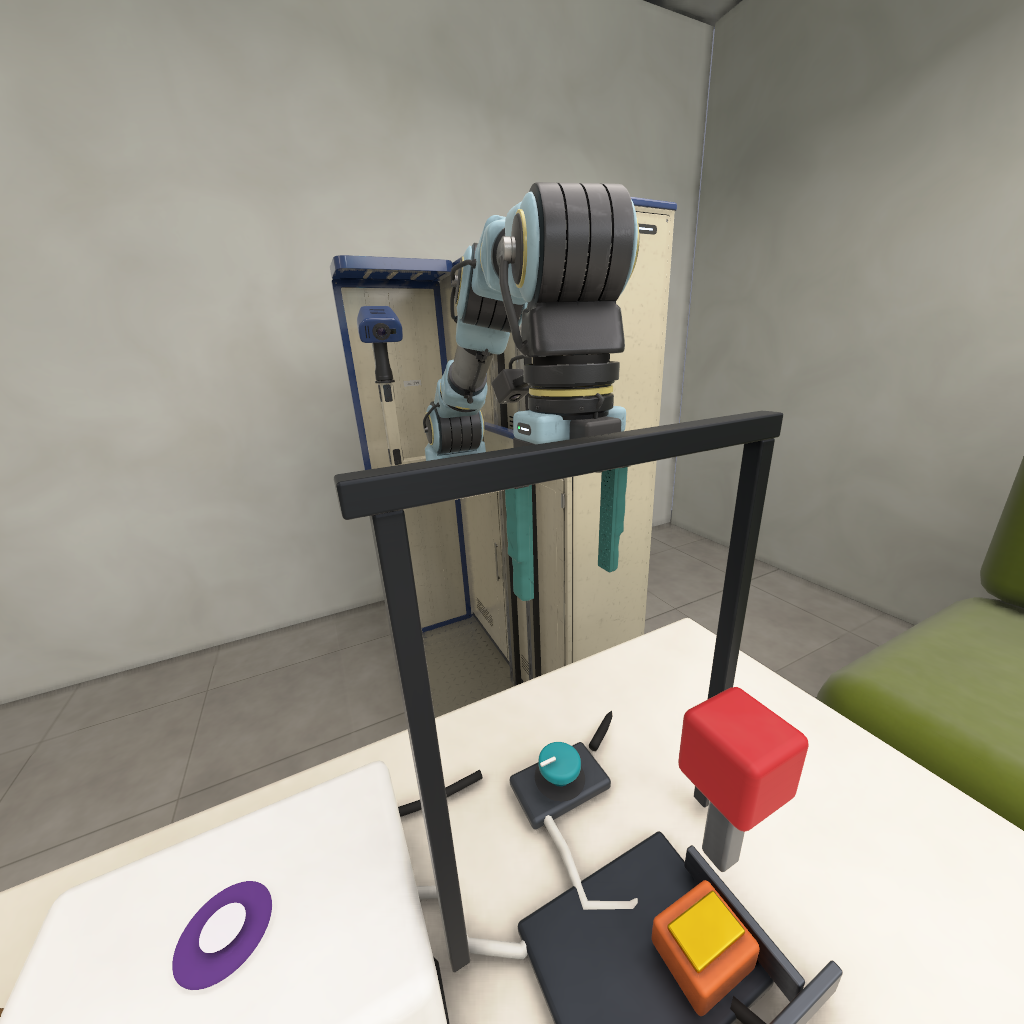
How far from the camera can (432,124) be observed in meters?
1.730

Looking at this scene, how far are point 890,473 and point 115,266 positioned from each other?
309.3 centimetres

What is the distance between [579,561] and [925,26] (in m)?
2.283

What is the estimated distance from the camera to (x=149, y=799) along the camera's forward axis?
126.8 centimetres

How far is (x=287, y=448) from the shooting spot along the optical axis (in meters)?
1.845

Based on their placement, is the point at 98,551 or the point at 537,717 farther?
the point at 98,551

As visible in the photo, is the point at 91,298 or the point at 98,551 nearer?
the point at 91,298

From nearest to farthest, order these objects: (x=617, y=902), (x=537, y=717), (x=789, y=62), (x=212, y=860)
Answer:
1. (x=212, y=860)
2. (x=617, y=902)
3. (x=537, y=717)
4. (x=789, y=62)

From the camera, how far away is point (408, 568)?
20.9cm

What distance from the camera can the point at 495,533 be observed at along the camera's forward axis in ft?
4.404

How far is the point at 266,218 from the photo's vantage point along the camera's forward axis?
62.54 inches

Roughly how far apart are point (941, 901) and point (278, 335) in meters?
2.157

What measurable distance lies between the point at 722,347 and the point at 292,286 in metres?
2.202

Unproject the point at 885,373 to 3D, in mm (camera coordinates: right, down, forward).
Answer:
(1564, -580, 1767)

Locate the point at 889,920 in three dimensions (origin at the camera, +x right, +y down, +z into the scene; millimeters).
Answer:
(315, 341, 352)

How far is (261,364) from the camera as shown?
171.5 cm

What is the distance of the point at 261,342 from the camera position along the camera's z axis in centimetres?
169.3

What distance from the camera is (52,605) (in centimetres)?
164.7

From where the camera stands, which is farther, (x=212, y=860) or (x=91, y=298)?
(x=91, y=298)

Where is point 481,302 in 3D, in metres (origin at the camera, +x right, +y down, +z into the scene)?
(-0.041, -0.284, 0.571)

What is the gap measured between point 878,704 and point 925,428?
1330mm

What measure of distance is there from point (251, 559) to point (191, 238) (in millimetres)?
1262

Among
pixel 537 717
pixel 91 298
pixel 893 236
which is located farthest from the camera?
pixel 893 236
